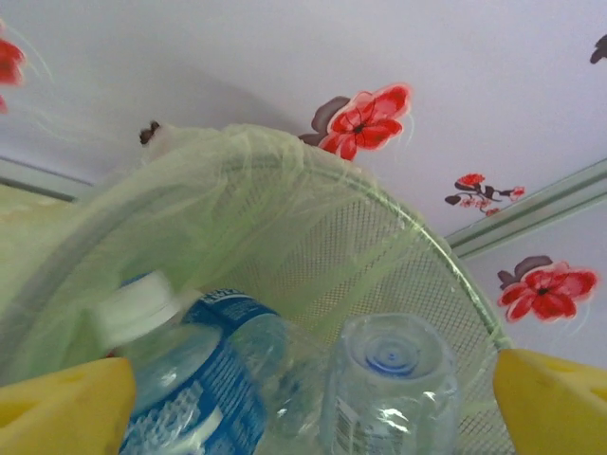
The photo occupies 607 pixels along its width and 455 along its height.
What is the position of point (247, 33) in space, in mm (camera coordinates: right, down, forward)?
(-45, -150, 282)

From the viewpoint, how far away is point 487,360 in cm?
23.4

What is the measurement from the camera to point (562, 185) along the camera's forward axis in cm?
45.0

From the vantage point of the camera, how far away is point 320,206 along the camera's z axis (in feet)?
0.731

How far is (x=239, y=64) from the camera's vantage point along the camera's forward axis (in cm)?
30.5

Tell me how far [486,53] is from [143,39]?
276mm

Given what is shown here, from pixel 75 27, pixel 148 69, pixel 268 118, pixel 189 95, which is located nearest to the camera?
pixel 75 27

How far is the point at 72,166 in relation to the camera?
398 mm

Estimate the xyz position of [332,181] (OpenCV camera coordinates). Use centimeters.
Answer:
(1.5, -2.6, 20.8)

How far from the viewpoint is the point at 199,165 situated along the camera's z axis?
0.154 m

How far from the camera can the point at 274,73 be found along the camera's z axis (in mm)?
314

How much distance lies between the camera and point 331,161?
0.204 m

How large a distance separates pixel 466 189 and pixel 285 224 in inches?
12.58

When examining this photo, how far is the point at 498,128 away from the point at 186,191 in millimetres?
343

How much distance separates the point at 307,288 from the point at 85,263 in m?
0.190

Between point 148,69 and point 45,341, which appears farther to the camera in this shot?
point 148,69

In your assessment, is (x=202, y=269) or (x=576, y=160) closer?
(x=202, y=269)
